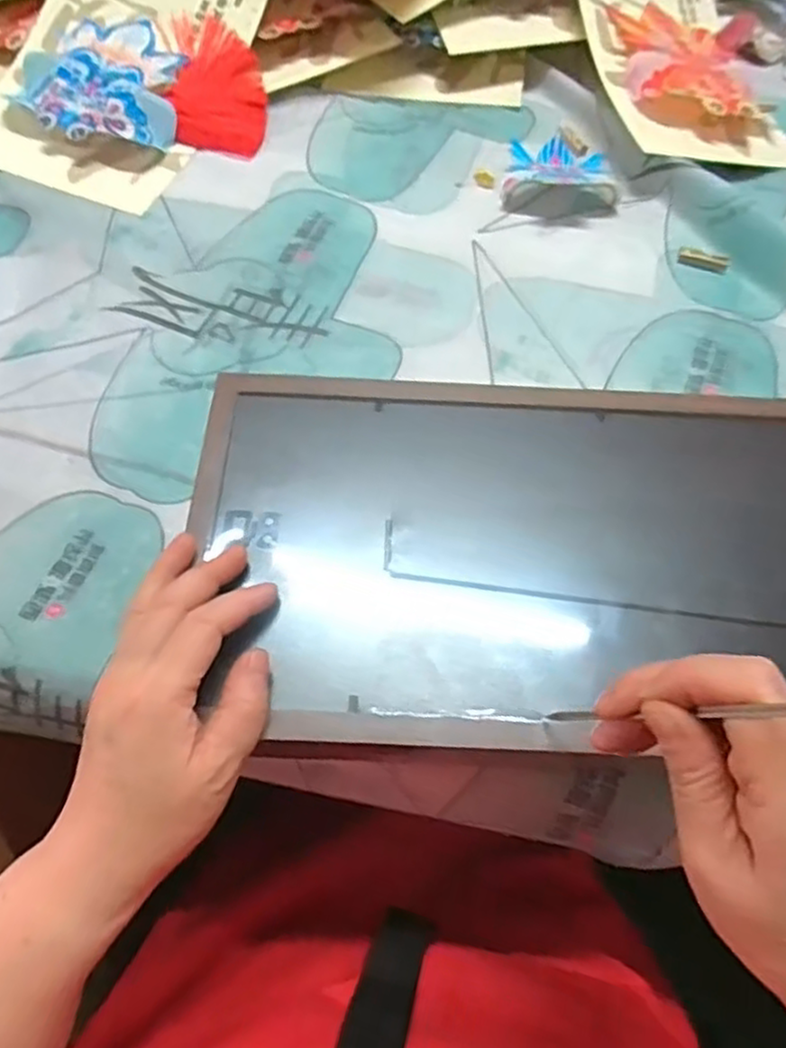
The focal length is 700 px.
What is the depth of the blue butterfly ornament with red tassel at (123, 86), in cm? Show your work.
Edges: (9, 99), (267, 118)
True size ≈ 20.8 cm
Size in pixels = √((267 − 9)² + (118 − 99)²) = 259 px
Depth = focal length × true size ÷ size in pixels = 700 × 20.8 ÷ 259 = 56.2 cm
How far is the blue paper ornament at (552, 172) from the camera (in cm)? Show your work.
Edges: (501, 189), (617, 189)
True size ≈ 9.1 cm
Size in pixels = 617 − 501 = 116 px
Depth = focal length × true size ÷ size in pixels = 700 × 9.1 ÷ 116 = 54.9 cm
